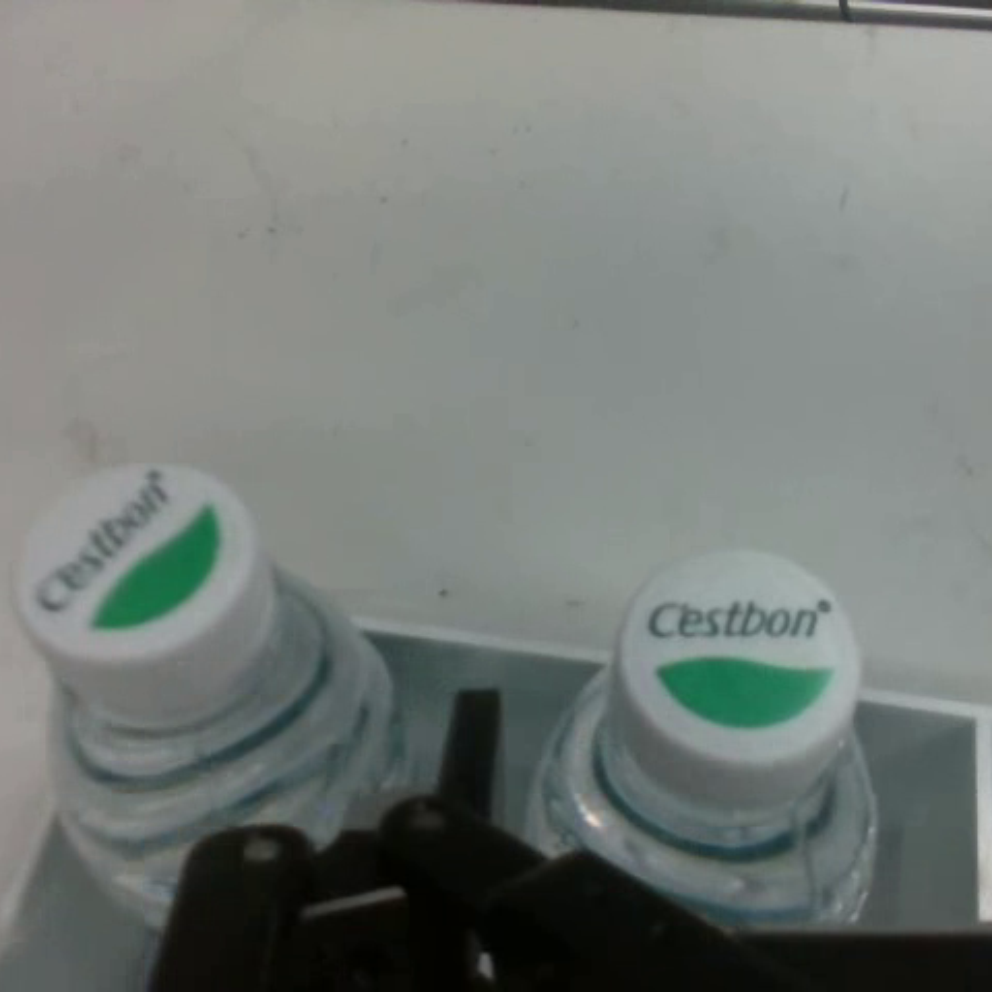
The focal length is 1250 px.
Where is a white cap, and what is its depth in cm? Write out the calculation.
Position in the image: (145, 587)
Endpoints: (59, 679), (239, 500)
Span in pixels = sqrt((239 - 59)^2 + (679 - 500)^2) = 254 px
True span: about 3.3 cm
Distance = focal length * true span / span in pixels = 1250 * 3.3 / 254 = 16.2 cm
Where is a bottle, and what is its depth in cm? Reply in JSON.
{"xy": [218, 703], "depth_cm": 17.3}
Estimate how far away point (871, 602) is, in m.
0.36
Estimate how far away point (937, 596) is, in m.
0.36
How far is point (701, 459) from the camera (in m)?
0.39
